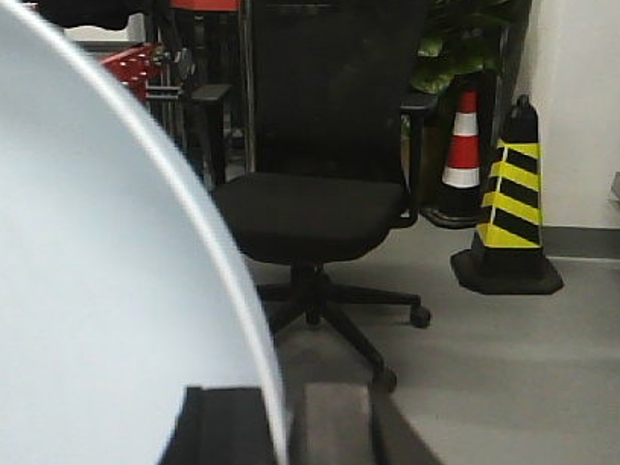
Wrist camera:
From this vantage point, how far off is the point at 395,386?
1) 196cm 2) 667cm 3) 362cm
1) 196cm

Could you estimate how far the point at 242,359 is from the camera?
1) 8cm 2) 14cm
2) 14cm

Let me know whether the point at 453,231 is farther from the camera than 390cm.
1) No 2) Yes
1) No

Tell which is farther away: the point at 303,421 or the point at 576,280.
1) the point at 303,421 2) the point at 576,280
2) the point at 576,280

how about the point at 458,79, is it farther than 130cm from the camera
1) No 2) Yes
2) Yes

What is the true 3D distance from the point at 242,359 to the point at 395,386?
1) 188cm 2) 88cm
1) 188cm

